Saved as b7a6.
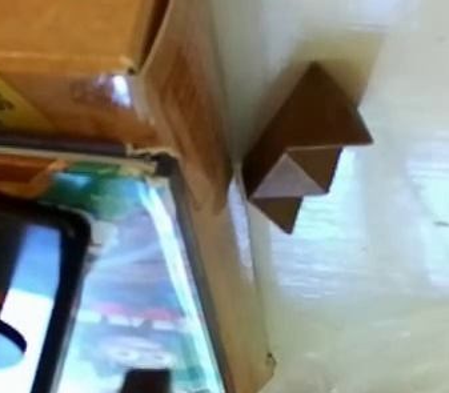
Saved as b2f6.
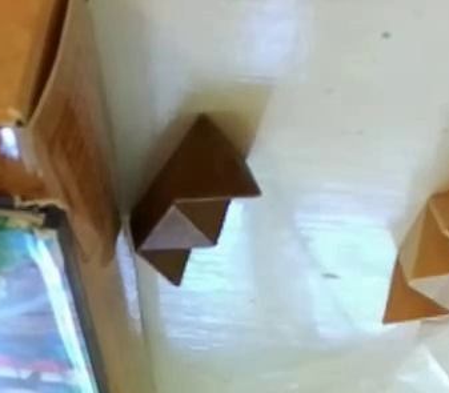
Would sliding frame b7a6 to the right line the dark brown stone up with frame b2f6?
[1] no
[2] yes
1
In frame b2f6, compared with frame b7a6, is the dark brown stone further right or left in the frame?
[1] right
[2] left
2
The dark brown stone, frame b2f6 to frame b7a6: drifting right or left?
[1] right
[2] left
1
